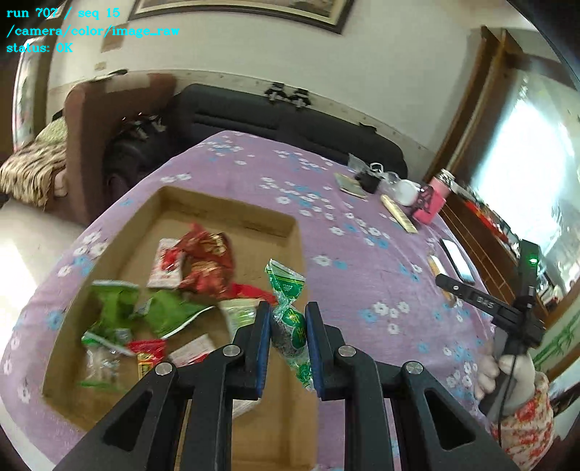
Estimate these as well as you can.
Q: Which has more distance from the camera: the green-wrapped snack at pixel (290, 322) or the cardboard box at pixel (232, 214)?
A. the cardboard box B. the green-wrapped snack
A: A
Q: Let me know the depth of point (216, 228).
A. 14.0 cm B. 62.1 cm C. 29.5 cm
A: C
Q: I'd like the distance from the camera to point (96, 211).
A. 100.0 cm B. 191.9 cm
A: A
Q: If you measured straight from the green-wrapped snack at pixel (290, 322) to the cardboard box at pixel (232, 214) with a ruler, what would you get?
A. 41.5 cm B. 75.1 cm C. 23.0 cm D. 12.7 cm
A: C
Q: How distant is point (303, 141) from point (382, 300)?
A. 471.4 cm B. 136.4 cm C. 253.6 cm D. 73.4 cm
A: B
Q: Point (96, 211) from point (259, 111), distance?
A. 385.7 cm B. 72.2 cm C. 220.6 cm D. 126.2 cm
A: D
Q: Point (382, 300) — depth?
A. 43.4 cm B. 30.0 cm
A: B
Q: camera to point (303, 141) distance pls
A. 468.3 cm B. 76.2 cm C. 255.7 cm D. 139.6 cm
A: D
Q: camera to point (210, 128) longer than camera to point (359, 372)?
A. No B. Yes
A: B
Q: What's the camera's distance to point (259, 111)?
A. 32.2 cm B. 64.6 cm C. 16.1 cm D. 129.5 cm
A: D
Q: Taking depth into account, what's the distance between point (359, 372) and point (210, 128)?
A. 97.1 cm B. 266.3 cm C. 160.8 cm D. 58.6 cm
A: C
